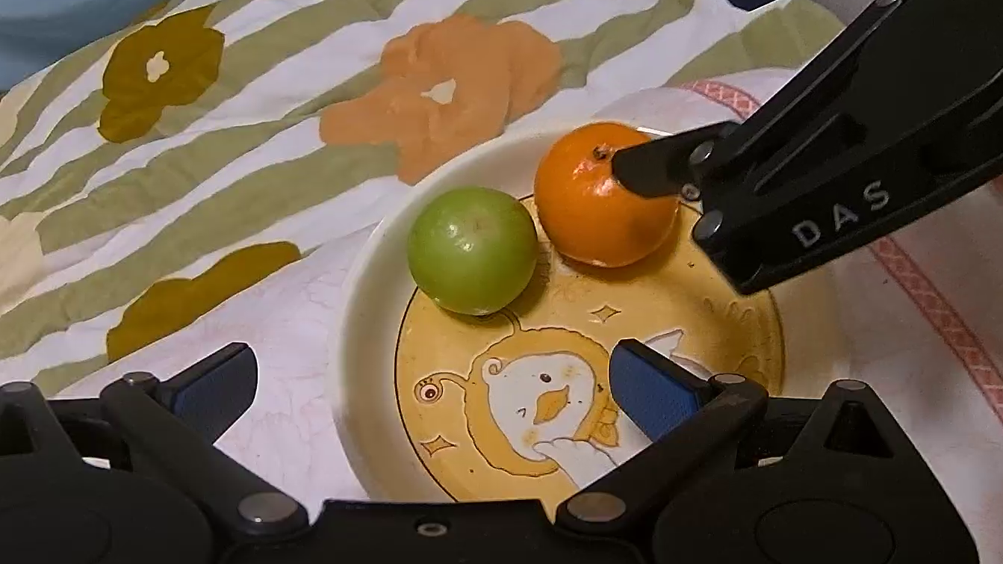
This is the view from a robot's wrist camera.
Question: The green apple doesn't move. Which direction in the frame, up or down, does the plate near (448,408) have to travel to reach it? Return JSON.
Answer: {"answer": "up"}

Question: If the robot picked up the plate near (448,408) and carried it over to the orange near (597,222), would it move up or down in the image? Return JSON.
Answer: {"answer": "up"}

Question: Is the green apple too wide to fit in the gripper, which opens to 4 inches? Return JSON.
Answer: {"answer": false}

